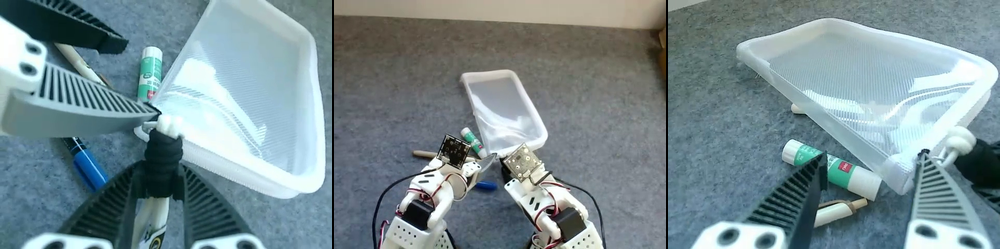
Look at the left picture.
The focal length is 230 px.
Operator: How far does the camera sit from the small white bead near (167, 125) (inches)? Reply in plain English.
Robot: Roughly 4.2 in.
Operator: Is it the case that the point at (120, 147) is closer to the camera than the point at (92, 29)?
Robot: no
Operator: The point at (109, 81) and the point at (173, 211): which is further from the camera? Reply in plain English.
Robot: Probably the point at (109, 81).
